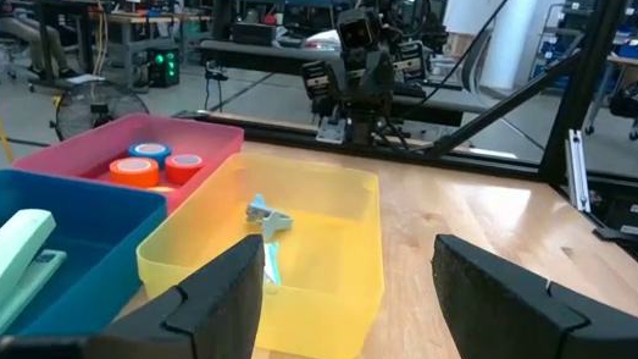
So how far away from us is the surface at <634, 268> in this picture in inches? Tell me briefly.
Answer: I'd say 19.0 inches.
which one closer to camera, the surface at <304, 47> or the surface at <614, 246>? Tell me briefly.
Answer: The surface at <614, 246> is closer to the camera.
How far is it from the surface at <450, 228> over to the surface at <304, 47> in inches? Tell me briefly.
Answer: approx 30.3 inches
What's the camera-distance offset of the surface at <31, 16> beyond the surface at <450, 228> in inches? Tell me briefly.
Answer: Depth difference is 135.3 inches.
Could you estimate how much farther the surface at <225, 27> is from the camera than the surface at <486, 195> in inches? Tell me briefly.
Answer: Just about 17.2 inches.
Tell me how far it is between the surface at <31, 16> and the surface at <486, 195>. Answer in inches. Tell me briefly.
Answer: That's roughly 194.9 inches.
I want to know how far the surface at <634, 268> is from the surface at <614, 246>. Answer in inches. Tell me briefly.
Answer: Roughly 2.1 inches.
